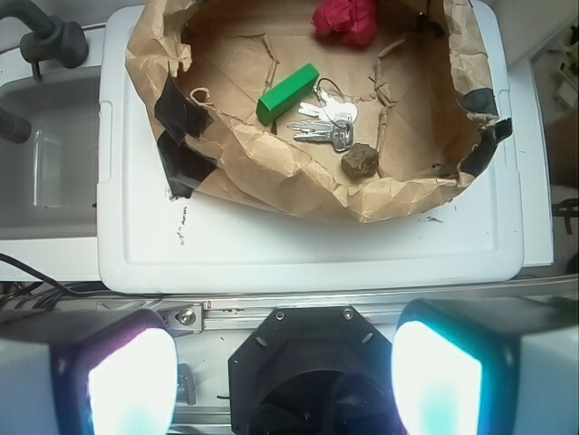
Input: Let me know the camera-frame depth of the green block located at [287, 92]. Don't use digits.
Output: twenty-eight centimetres
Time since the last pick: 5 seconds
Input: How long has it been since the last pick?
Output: It has been 5 seconds since the last pick.
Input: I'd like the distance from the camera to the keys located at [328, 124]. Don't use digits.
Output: thirty centimetres
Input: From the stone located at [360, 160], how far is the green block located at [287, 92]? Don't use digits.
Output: ten centimetres
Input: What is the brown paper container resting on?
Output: A white plastic lid or board.
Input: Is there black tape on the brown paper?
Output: Yes, there is.
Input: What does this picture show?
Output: An open brown paper container with a few small items in it sits on a white surface, seen from above a gripper, with a grey sink to the left.
